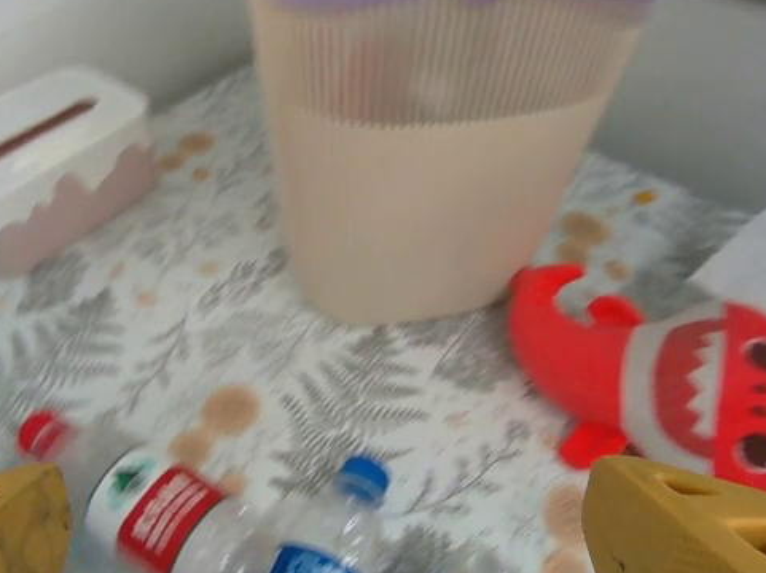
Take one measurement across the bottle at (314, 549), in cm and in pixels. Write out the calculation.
True size ≈ 5.3 cm
Edge pixels: (281, 541), (377, 566)
Apparent size = √((377 - 281)² + (566 - 541)²) = 99 px
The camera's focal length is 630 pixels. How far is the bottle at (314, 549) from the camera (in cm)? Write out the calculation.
Distance = focal length · true size / apparent size = 630 · 5.3 / 99 = 33.7 cm
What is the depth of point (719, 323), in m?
0.39
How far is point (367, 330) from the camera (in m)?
0.50
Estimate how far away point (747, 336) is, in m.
0.38
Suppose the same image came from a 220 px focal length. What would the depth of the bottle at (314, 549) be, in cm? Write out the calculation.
Distance = focal length · true size / apparent size = 220 · 5.3 / 99 = 11.8 cm
